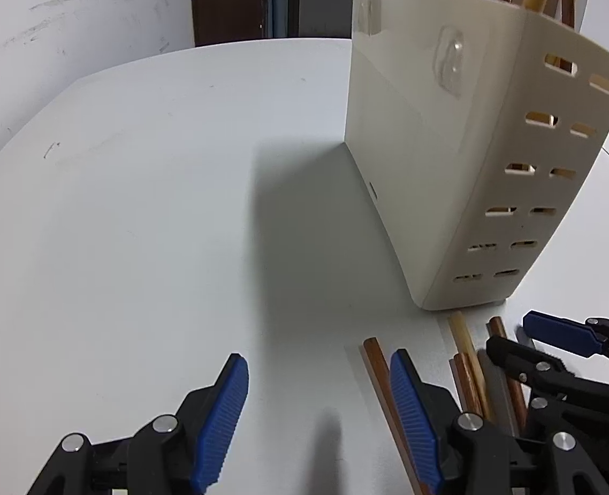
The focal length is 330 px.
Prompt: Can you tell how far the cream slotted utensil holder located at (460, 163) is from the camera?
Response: 4.7 inches

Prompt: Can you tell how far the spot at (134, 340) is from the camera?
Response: 6.8 inches

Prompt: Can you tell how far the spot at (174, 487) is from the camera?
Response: 2.2 inches

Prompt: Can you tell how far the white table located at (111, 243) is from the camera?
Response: 9.0 inches

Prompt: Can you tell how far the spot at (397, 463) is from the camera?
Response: 5.0 inches

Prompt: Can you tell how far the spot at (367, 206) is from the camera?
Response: 10.0 inches

